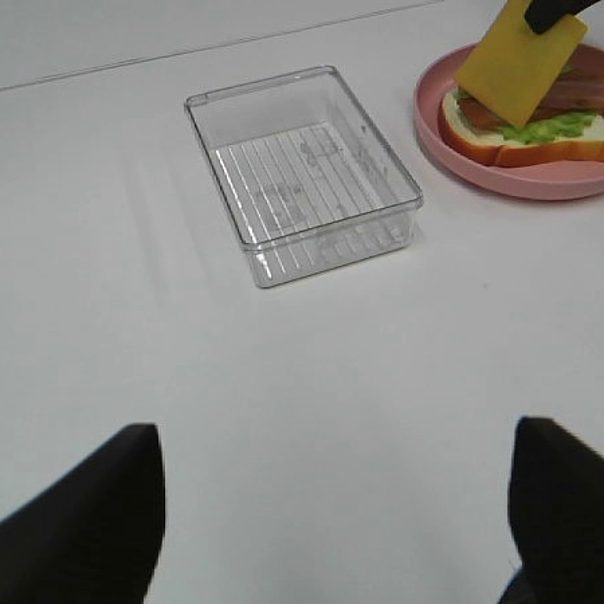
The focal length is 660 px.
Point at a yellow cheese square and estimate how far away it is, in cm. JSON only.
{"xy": [514, 66], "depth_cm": 52.0}
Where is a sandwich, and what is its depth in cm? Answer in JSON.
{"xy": [568, 128], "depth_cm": 54.6}
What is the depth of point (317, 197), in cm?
53.7
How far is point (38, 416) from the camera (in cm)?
41.1
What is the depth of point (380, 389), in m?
0.418
